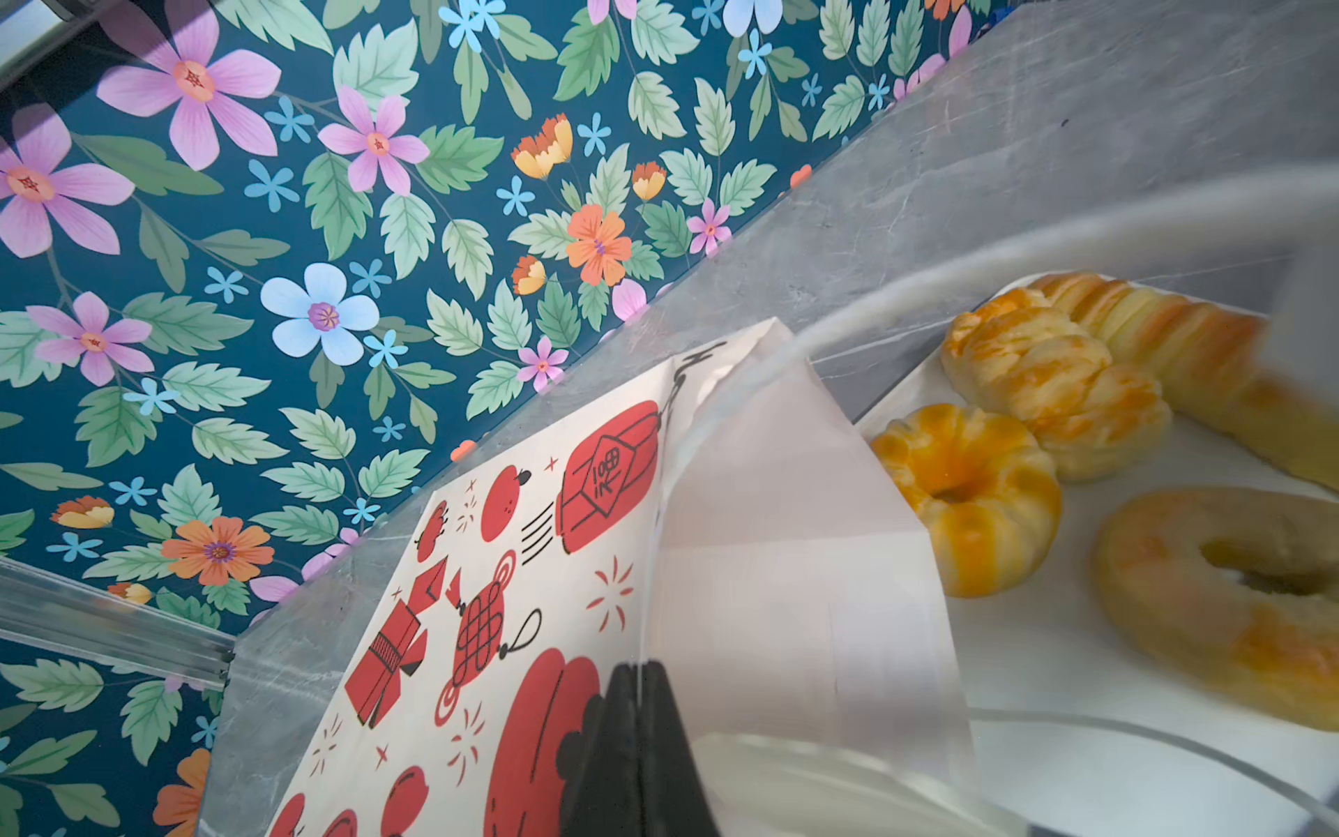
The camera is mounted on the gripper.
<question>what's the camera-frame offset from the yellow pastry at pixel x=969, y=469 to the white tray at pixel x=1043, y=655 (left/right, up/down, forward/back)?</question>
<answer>16 millimeters right; 77 millimeters down; 26 millimeters back</answer>
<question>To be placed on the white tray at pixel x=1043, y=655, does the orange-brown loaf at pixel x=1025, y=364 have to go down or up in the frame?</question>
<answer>down</answer>
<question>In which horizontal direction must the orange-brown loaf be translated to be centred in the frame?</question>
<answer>left</answer>
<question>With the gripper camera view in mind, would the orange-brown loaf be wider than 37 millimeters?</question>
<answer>yes</answer>
